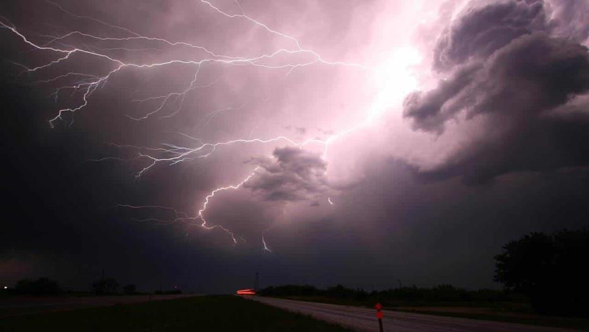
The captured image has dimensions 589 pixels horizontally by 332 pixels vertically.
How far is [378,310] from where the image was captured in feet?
35.5

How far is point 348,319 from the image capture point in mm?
21016

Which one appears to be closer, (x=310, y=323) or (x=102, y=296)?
(x=310, y=323)

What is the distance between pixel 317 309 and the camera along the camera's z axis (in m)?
33.1

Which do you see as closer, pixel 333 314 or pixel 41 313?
pixel 41 313

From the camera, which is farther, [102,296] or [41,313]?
[102,296]

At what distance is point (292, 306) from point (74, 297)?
34.8 metres

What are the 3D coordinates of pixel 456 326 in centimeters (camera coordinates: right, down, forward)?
(776, 770, 1616)

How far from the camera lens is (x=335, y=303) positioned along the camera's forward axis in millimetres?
55031

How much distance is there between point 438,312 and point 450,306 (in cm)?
1574

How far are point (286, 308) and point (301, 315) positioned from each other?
11137mm

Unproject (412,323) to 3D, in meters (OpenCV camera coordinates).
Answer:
(6.23, 8.32, 17.80)

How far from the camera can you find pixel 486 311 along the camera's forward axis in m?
29.5

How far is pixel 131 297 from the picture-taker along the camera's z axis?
195ft

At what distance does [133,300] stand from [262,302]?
687 inches

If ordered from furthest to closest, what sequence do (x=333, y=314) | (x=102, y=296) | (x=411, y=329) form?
(x=102, y=296) > (x=333, y=314) > (x=411, y=329)

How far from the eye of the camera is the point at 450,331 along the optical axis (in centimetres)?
1424

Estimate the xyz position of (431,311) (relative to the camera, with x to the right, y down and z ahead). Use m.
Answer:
(12.80, 13.54, 31.39)

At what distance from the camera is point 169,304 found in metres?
33.6

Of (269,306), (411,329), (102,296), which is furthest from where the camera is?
(102,296)

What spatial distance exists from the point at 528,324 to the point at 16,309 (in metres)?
29.6

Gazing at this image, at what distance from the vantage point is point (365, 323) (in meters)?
18.0

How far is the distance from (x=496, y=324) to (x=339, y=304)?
124 ft
